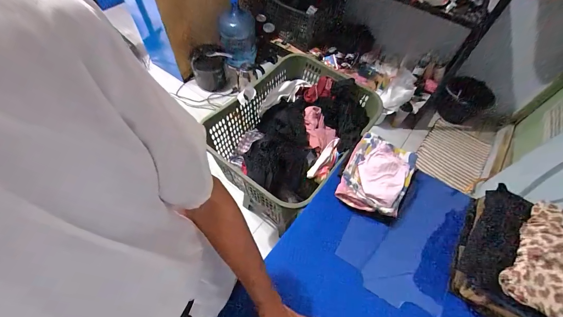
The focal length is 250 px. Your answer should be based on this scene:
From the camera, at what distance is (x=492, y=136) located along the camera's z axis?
5.536 feet

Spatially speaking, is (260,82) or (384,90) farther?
(384,90)

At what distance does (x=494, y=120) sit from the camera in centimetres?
169.1

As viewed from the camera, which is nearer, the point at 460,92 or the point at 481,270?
the point at 481,270

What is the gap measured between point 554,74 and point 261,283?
82.44 inches

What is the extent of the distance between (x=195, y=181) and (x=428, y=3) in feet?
5.10

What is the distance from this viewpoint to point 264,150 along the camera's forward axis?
2.891ft

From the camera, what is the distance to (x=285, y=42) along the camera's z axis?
78.35 inches

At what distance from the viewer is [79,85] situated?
156 millimetres

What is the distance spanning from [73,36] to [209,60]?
1838 millimetres

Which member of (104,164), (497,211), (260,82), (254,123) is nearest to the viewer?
(104,164)

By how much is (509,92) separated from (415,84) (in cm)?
57.7

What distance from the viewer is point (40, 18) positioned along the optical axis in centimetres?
13.9

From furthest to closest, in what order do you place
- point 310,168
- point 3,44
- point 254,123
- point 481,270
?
point 254,123 → point 310,168 → point 481,270 → point 3,44

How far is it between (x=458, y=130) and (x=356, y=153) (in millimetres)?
1493

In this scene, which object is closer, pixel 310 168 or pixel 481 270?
pixel 481 270

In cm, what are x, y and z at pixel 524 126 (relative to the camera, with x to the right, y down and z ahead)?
(160.4, -21.2, 167.7)

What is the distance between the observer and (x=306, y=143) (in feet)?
2.89

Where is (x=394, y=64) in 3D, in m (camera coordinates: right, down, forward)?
(0.805, -0.671, 1.818)

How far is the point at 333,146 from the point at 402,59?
1.28 m

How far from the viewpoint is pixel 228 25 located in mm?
1782

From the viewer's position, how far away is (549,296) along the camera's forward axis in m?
0.42

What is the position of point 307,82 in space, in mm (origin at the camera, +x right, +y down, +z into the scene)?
(108, -312, 1036)
